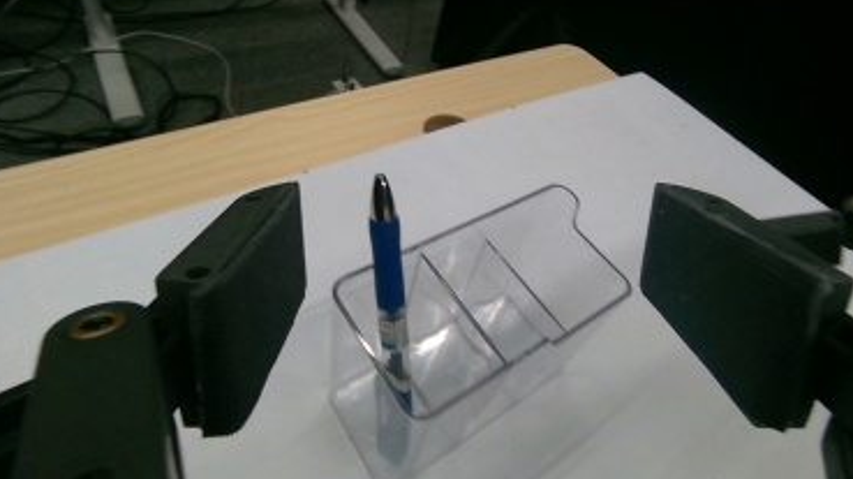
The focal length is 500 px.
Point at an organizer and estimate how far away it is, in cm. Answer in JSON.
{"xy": [512, 283], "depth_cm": 23.8}
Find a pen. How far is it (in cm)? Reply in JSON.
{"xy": [382, 220], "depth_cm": 18.0}
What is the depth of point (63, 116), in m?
1.243
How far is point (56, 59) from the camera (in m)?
1.374
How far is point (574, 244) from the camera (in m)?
0.254
